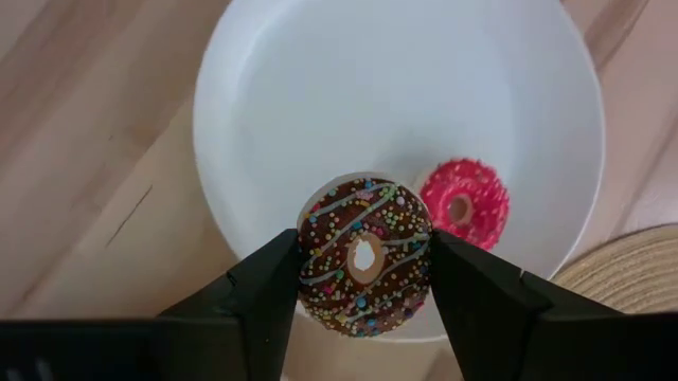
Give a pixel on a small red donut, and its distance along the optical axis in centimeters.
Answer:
[464, 203], 16.5 centimeters

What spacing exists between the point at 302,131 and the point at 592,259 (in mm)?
177

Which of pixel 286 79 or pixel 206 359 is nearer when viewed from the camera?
pixel 206 359

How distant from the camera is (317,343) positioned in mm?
171

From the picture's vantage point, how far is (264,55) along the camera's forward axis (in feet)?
0.546

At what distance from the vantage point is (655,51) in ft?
0.673

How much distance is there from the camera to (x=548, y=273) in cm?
16.6

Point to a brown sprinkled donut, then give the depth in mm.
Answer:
[364,257], 99 mm

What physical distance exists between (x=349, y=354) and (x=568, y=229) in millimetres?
126

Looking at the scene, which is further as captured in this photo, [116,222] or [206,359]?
[116,222]

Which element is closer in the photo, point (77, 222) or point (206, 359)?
point (206, 359)

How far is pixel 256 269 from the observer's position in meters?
0.076

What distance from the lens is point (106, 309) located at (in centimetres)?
15.9

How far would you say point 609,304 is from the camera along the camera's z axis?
7.61 inches

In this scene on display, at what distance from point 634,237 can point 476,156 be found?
109 mm

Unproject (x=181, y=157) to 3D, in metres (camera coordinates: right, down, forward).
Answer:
(-0.075, -0.016, 0.166)

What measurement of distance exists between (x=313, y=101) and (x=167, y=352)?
149 mm

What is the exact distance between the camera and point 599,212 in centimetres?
19.5

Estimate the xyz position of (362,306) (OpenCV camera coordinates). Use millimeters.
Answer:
(7, 34, 100)
